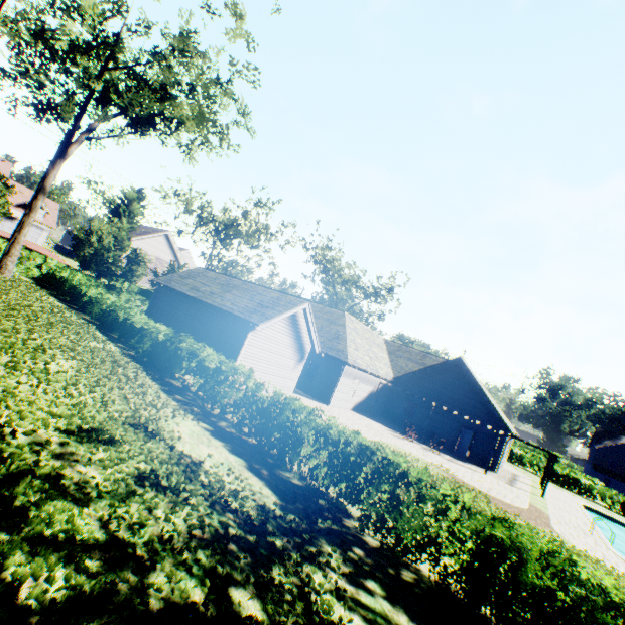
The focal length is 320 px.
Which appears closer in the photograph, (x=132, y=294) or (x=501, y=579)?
(x=501, y=579)

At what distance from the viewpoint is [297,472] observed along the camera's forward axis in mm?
9226

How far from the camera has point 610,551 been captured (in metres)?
15.5

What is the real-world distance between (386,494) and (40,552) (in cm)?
704

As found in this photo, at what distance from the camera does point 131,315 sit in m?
16.2

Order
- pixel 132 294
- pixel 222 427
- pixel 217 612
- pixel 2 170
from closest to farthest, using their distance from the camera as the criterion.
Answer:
1. pixel 217 612
2. pixel 222 427
3. pixel 132 294
4. pixel 2 170

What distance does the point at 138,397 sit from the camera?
8.53m

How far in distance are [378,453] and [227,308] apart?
11486mm

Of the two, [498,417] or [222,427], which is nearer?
[222,427]

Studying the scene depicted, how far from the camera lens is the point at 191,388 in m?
12.1

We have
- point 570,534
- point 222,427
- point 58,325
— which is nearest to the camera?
point 222,427

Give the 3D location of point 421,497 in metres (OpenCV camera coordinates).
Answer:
(2.30, 3.91, 6.78)

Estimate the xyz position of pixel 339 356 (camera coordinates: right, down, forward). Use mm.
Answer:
(1999, 3325, 24112)

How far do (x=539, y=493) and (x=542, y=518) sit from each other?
10181 millimetres

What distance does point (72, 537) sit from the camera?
3.32 meters

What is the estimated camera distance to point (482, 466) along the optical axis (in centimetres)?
2552

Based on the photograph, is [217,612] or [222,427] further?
[222,427]

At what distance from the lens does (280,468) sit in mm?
8944

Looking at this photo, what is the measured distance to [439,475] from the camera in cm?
1638

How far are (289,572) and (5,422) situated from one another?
4.66 metres

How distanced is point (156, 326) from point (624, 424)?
325ft

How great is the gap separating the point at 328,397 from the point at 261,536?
1847 cm

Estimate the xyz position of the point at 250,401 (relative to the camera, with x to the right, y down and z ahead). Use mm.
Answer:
(-1935, 2804, 10036)
